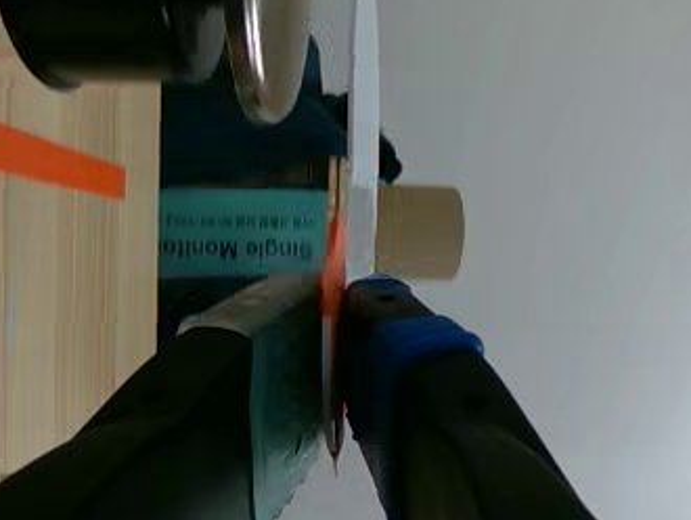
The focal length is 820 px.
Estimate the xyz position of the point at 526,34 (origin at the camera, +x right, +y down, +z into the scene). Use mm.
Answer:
(214, -265, 956)

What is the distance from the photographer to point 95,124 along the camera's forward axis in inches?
17.66

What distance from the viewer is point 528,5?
36.67 inches

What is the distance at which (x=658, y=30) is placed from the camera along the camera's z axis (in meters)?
0.93

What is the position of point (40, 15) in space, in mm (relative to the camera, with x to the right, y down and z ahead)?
(-45, -36, 125)

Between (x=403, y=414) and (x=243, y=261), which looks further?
(x=243, y=261)

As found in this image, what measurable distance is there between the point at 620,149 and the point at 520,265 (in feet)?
0.81

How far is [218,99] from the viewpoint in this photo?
1.953ft

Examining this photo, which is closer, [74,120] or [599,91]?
[74,120]

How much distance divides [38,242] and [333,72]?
0.69 meters

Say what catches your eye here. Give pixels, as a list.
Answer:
- white paddle (367,80)

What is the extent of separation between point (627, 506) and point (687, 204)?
0.85 m

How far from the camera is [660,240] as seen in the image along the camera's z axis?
3.781 ft

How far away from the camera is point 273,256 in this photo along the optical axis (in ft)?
2.06

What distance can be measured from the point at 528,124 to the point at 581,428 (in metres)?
0.71

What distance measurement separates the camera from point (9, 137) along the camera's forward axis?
35.8 centimetres

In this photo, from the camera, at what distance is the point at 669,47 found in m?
0.94

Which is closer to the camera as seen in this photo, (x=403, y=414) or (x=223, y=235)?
(x=403, y=414)
